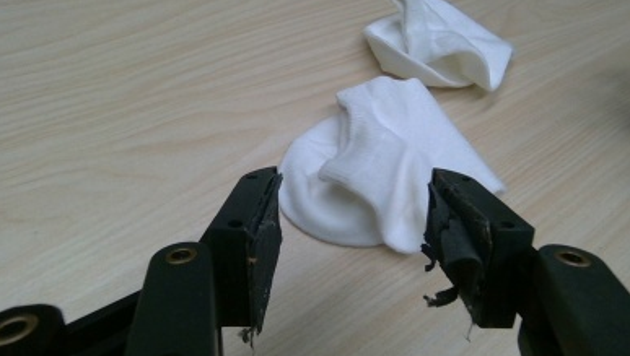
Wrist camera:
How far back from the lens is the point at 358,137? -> 0.169 m.
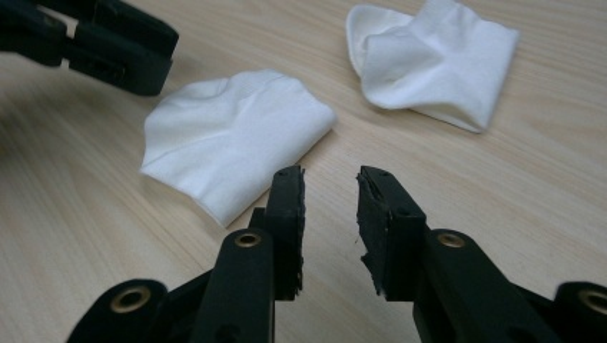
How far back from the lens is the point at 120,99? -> 0.206 m.
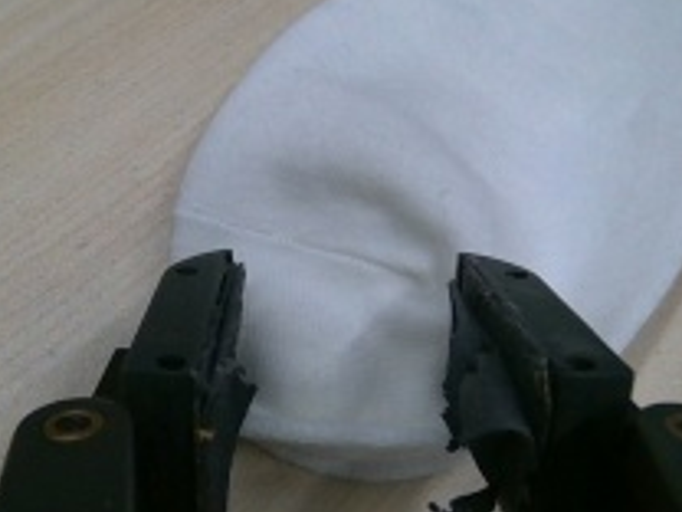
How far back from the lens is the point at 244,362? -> 0.097 m.
